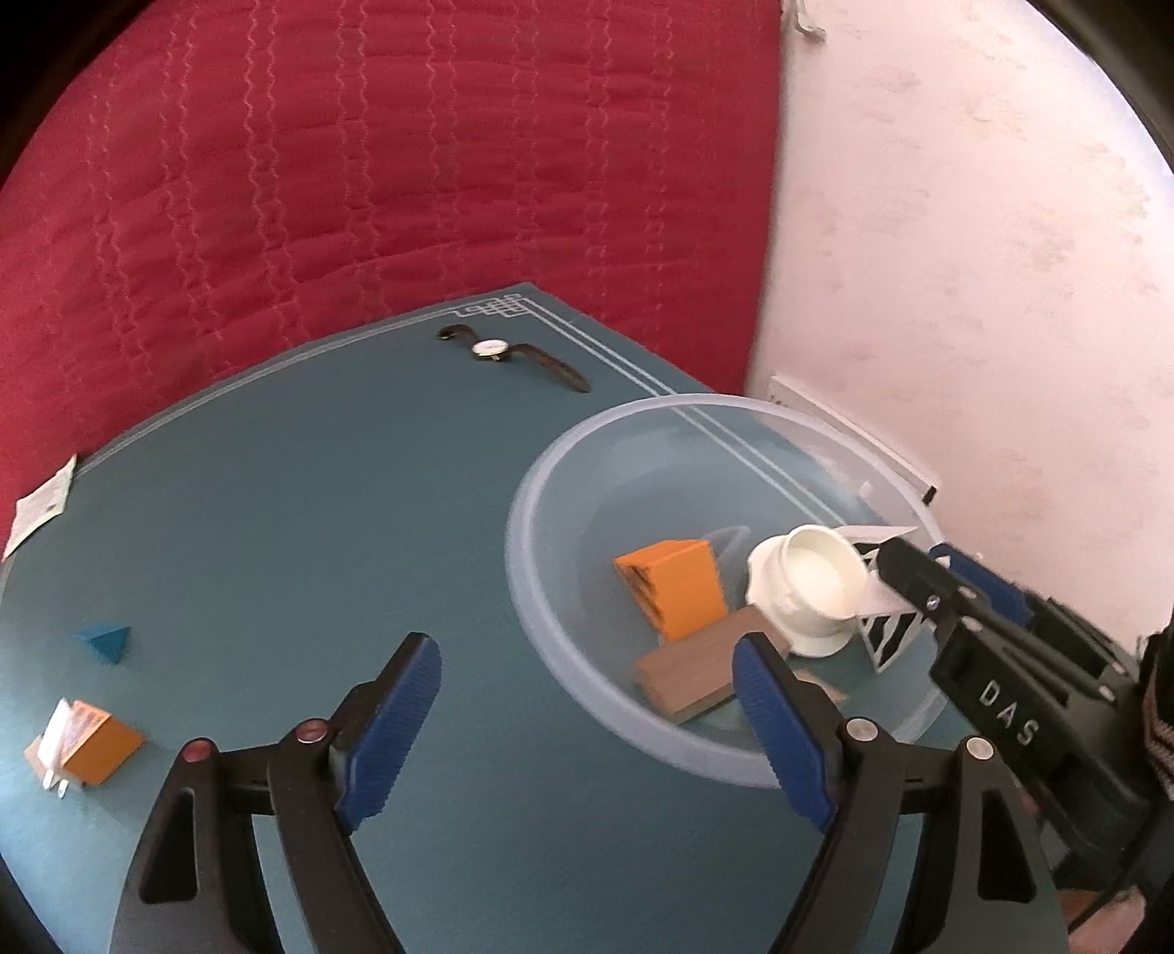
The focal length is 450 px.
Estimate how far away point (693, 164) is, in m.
0.504
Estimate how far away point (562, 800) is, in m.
0.135
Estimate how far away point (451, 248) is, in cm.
43.7
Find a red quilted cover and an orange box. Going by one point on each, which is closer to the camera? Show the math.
Red quilted cover: pixel (315, 180), depth ≈ 30.0 cm
Orange box: pixel (674, 581), depth ≈ 17.6 cm
Comparison: 17.6 < 30.0
Answer: orange box
